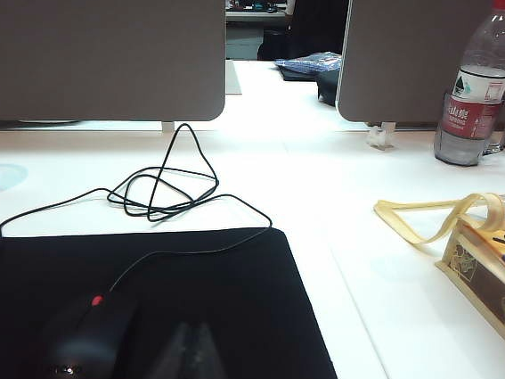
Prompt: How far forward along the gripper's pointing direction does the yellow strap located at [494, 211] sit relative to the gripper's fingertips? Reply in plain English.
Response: Still 21.7 cm.

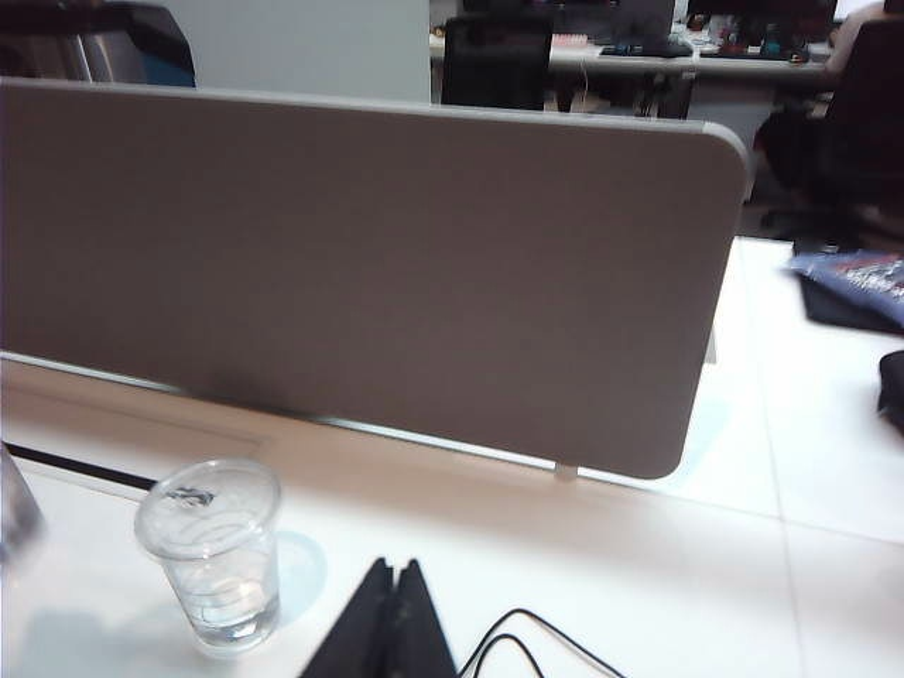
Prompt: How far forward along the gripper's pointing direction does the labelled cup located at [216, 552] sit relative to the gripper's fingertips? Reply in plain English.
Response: Still 22.0 cm.

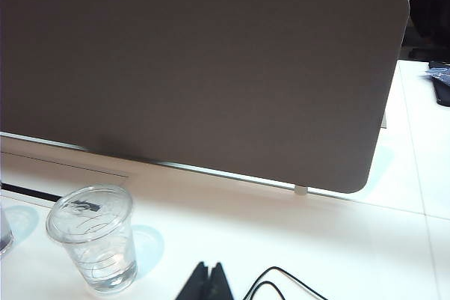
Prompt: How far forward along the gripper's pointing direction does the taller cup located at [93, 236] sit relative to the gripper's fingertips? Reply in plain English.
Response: Still 20.2 cm.

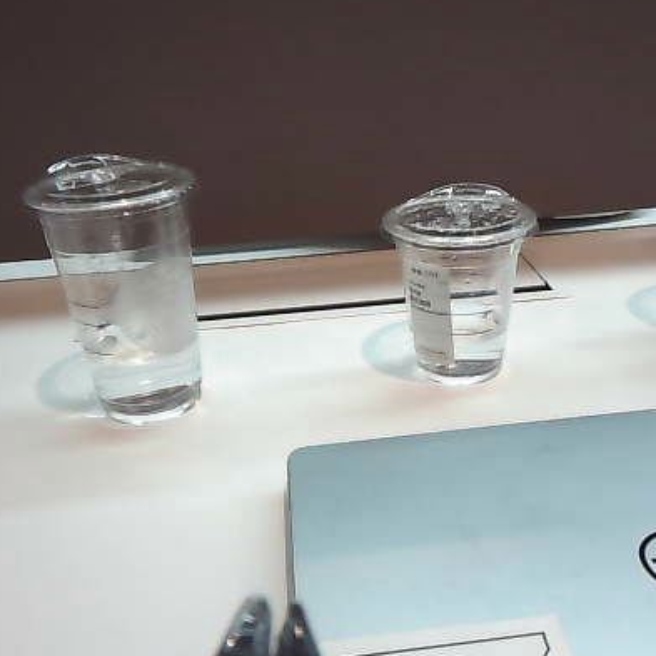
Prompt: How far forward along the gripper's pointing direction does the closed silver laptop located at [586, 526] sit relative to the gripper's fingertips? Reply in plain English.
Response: Still 18.9 cm.

